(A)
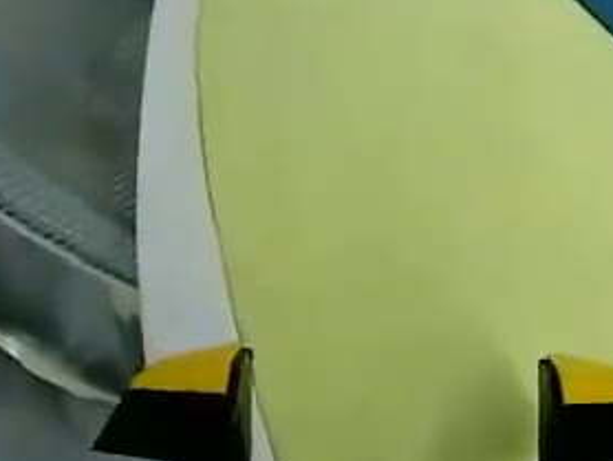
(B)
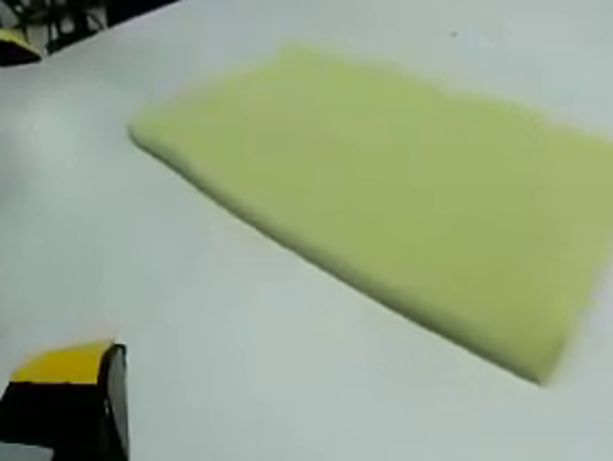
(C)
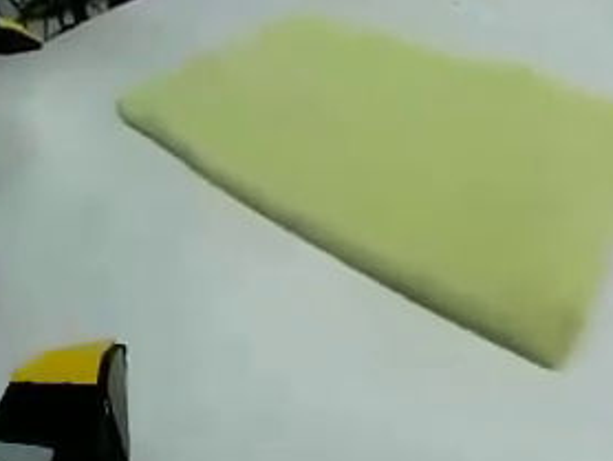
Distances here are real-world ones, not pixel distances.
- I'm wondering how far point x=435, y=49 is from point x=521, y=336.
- 0.286 meters.
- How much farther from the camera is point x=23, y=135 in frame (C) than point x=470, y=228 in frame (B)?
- 0.111 meters.
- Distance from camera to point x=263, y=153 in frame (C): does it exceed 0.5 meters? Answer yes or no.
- No.
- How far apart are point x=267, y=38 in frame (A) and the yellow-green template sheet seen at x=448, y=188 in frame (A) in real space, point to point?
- 0.121 meters.
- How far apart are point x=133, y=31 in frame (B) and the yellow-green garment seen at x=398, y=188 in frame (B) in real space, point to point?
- 0.522 meters.
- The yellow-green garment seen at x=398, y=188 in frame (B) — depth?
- 0.293 meters.
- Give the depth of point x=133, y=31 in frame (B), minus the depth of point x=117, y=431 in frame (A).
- 0.533 meters.
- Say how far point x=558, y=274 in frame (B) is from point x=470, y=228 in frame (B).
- 0.059 meters.
